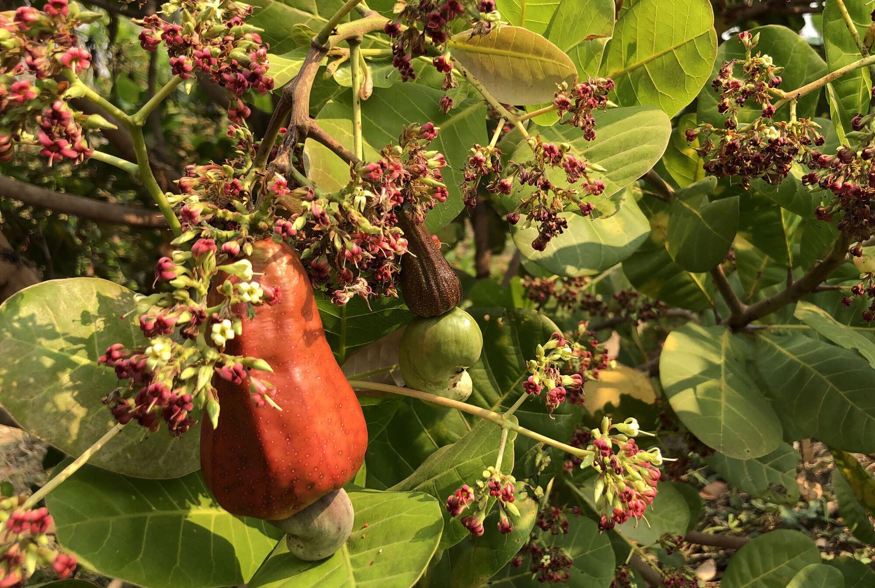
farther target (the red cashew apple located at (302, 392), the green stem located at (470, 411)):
the green stem
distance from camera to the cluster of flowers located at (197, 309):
12 inches
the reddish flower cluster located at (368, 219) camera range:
13 inches
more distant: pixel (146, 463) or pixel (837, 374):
pixel (837, 374)
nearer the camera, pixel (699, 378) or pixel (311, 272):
pixel (311, 272)
